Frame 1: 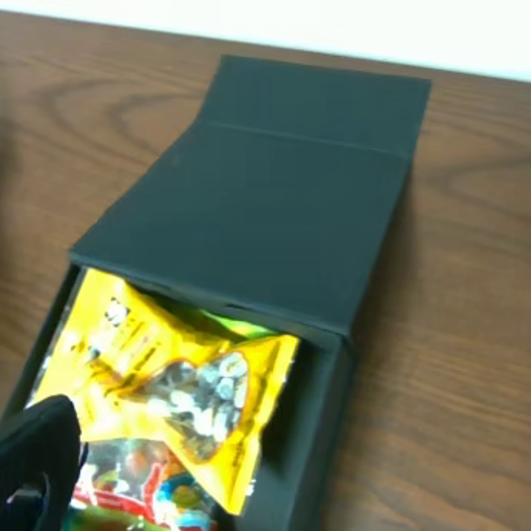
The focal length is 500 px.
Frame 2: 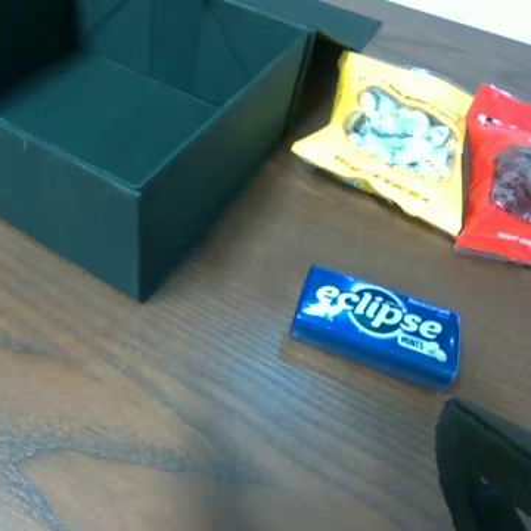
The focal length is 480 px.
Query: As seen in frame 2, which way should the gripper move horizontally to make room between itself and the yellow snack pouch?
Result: left
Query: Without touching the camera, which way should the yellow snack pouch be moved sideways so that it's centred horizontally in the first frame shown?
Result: right
